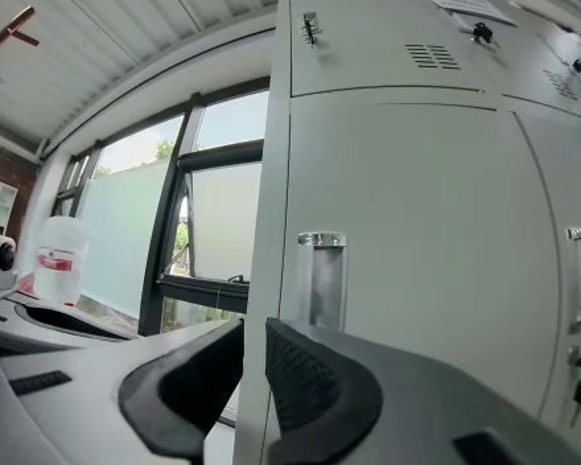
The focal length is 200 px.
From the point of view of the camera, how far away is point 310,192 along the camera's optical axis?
188 mm

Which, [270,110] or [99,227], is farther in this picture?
[99,227]

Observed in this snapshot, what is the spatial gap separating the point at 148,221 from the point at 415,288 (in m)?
1.553

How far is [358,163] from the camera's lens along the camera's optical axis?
18.4 cm

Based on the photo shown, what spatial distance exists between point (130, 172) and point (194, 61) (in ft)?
3.699

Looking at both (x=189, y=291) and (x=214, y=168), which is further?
(x=214, y=168)

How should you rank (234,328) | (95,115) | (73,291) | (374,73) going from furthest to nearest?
(95,115)
(73,291)
(374,73)
(234,328)

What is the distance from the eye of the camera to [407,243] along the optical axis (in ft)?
0.524

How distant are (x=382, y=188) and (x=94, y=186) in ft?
8.720

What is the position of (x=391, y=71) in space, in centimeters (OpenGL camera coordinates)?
(13.6, 19.7, -20.2)

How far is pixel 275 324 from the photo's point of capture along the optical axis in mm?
103

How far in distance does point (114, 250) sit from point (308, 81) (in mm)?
1811

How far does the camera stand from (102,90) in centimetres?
125.4

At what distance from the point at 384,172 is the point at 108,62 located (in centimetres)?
244.3

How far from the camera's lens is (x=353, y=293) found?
0.160m

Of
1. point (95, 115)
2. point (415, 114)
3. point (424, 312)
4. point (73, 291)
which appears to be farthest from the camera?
point (95, 115)

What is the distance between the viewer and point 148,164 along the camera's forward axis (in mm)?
1357

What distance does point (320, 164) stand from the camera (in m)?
0.192

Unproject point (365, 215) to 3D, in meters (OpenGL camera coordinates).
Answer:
(0.065, 0.014, -0.172)

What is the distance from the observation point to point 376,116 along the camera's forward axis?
191mm

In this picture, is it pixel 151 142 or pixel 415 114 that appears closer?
pixel 415 114

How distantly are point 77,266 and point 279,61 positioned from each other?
1.204 metres

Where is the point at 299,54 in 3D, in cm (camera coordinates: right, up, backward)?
(2.4, 26.9, -24.3)
